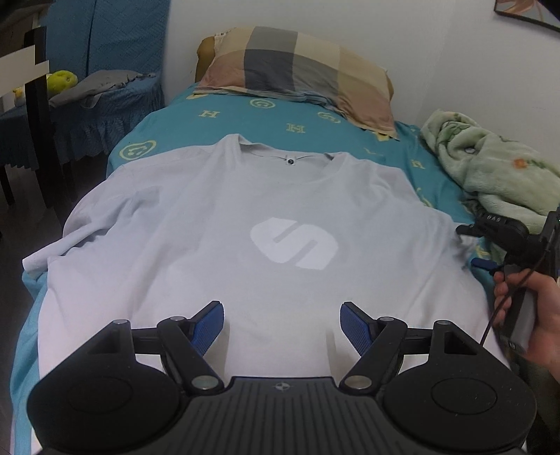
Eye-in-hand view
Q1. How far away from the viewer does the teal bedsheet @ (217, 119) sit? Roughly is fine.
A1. around 53 centimetres

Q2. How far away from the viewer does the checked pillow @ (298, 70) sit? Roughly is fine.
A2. around 75 centimetres

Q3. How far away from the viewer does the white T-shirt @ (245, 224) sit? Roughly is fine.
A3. around 27 centimetres

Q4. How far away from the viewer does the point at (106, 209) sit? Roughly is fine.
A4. around 25 centimetres

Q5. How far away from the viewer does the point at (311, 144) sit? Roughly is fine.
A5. around 51 centimetres

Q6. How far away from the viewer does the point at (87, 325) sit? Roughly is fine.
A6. around 15 centimetres

